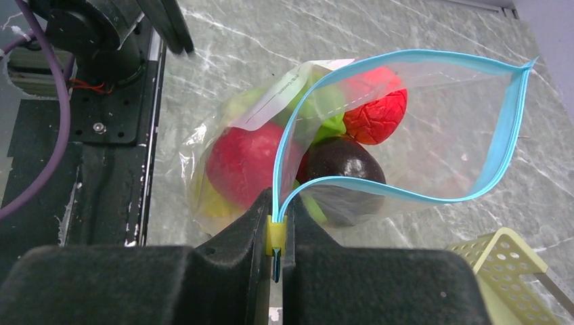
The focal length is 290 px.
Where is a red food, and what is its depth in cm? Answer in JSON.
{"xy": [239, 162], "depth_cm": 20.8}
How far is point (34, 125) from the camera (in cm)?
30.0
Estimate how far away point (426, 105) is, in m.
0.461
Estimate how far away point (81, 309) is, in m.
0.029
